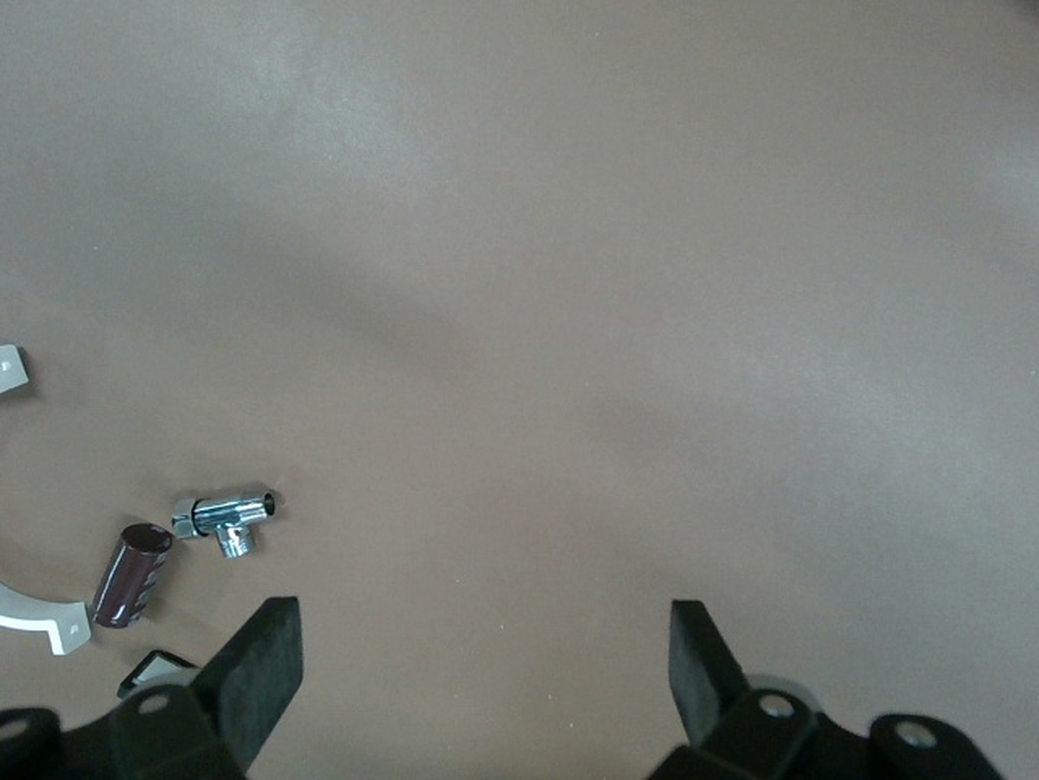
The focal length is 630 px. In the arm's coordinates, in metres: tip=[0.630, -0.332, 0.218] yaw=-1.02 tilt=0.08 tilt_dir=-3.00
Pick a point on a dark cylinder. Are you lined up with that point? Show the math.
Dark cylinder: pixel (142, 548)
Going straight down, the gripper lands at: (519, 439)
Gap right in the image ~ -0.234 m
Gap up in the image ~ -0.063 m
Image right, in the arm's axes = (cos(yaw), sin(yaw)) = (cos(-1.02), sin(-1.02)) = (0.523, -0.852)
Image up, in the arm's axes = (-sin(yaw), cos(yaw)) = (0.852, 0.523)
Move = gap right * image right + gap up * image up = -0.234 * (0.523, -0.852) + (-0.063) * (0.852, 0.523) = (-0.176, 0.166) m
Goal = tip + move = (0.630, -0.332) + (-0.176, 0.166) = (0.454, -0.166) m
Distance to move = sqrt((-0.176)**2 + 0.166**2) = 0.242 m
Lined up (within 0.02 m)? 0.242 >= 0.02, so no
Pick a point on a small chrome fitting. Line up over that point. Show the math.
Small chrome fitting: pixel (229, 515)
Going straight down, the gripper lands at: (519, 439)
Gap right in the image ~ -0.177 m
Gap up in the image ~ -0.042 m
Image right, in the arm's axes = (cos(yaw), sin(yaw)) = (cos(-1.02), sin(-1.02)) = (0.523, -0.852)
Image up, in the arm's axes = (-sin(yaw), cos(yaw)) = (0.852, 0.523)
Move = gap right * image right + gap up * image up = -0.177 * (0.523, -0.852) + (-0.042) * (0.852, 0.523) = (-0.128, 0.129) m
Goal = tip + move = (0.630, -0.332) + (-0.128, 0.129) = (0.502, -0.203) m
Distance to move = sqrt((-0.128)**2 + 0.129**2) = 0.182 m
Lined up already (within 0.02 m)? 0.182 >= 0.02, so no
